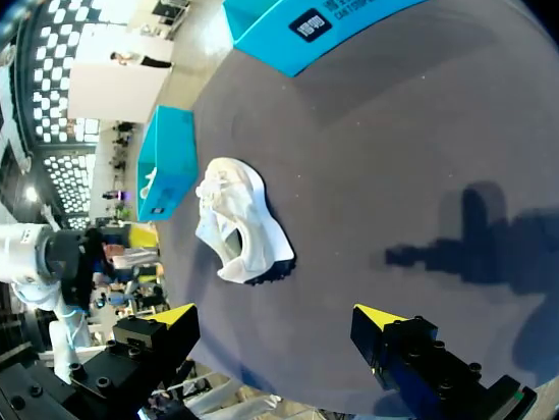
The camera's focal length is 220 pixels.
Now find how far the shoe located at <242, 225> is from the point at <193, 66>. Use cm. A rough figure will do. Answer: 406
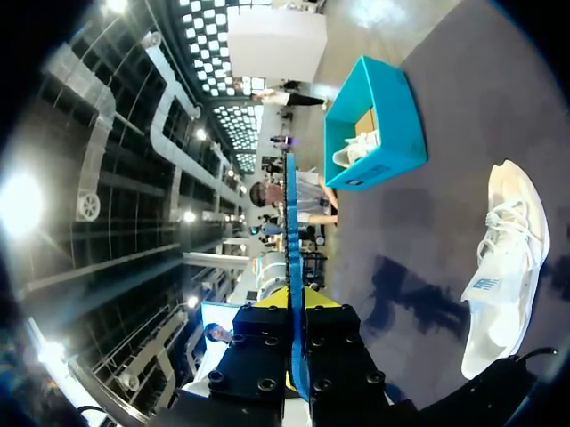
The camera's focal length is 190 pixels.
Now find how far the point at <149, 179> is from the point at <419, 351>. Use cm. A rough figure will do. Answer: 600
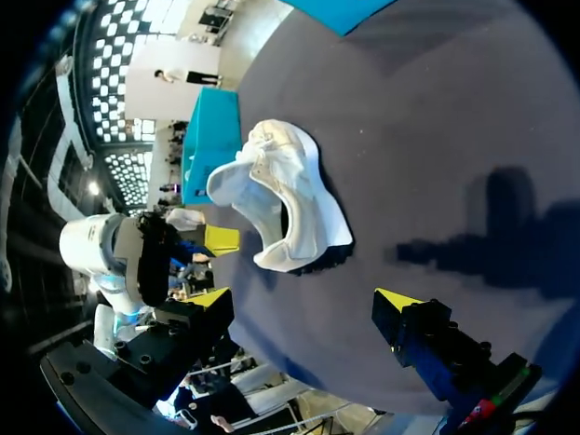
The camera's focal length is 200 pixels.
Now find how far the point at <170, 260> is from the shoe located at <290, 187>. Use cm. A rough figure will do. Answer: 19
